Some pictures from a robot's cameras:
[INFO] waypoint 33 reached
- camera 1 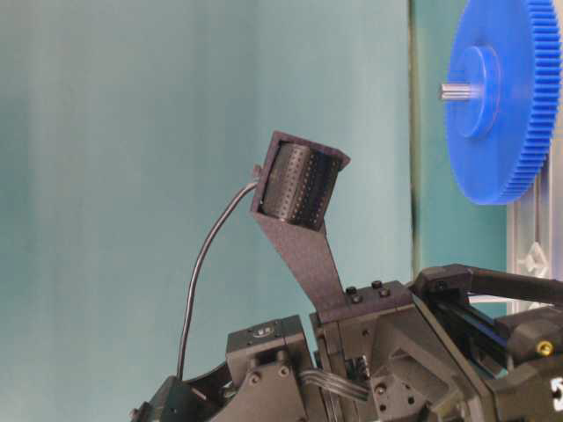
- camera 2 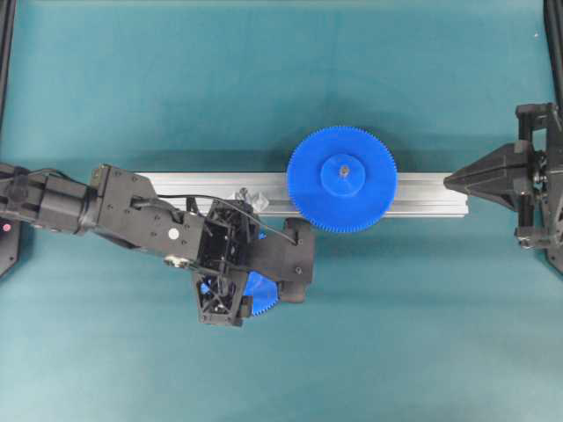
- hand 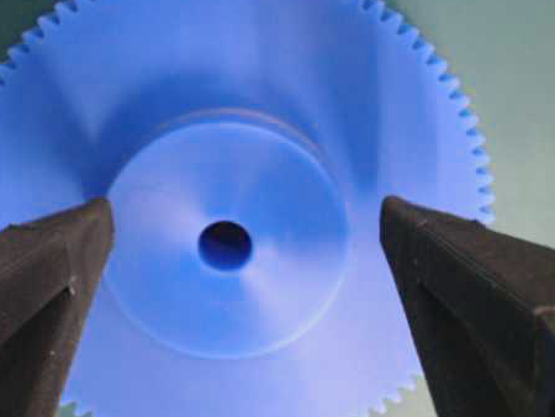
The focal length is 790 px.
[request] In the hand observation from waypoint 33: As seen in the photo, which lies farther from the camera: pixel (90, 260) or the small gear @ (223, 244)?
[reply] It's the small gear @ (223, 244).
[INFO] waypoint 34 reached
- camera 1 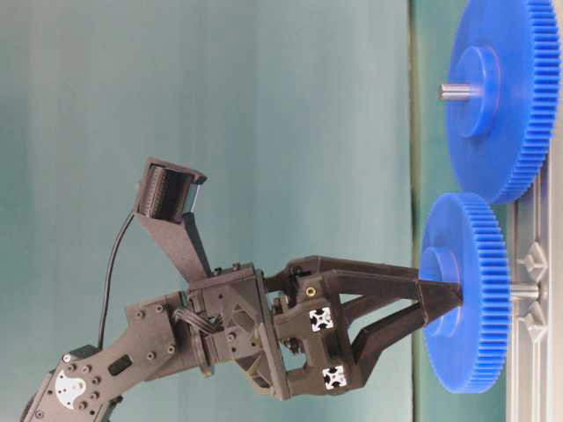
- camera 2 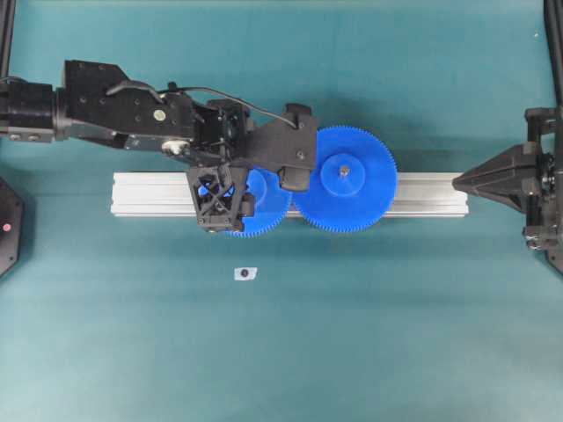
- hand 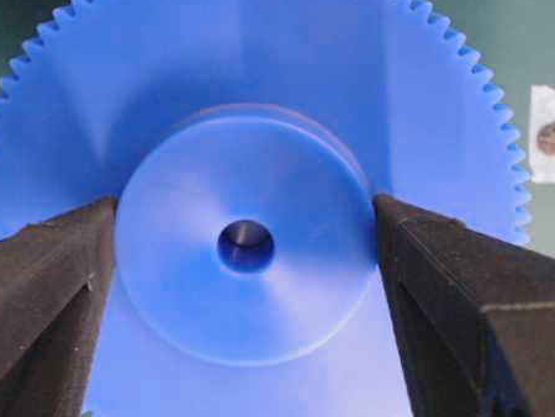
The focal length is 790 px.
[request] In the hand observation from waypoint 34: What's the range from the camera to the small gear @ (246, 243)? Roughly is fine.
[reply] I'd say 0.17 m.
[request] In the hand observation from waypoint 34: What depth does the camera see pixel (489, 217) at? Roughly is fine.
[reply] Approximately 0.17 m.
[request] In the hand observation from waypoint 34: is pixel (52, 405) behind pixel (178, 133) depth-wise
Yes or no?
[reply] No
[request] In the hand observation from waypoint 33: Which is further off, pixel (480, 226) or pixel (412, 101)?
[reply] It would be pixel (412, 101).
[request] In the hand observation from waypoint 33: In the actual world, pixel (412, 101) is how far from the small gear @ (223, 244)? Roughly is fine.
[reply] I get 0.05 m.
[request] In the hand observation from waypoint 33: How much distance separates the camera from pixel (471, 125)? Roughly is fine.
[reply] Its depth is about 0.18 m.
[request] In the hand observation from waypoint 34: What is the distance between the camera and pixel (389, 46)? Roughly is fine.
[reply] Estimated at 0.16 m.
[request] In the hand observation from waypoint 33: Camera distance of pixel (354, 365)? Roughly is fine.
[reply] About 0.19 m.
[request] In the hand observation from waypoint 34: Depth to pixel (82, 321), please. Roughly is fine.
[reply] Depth: 0.14 m.
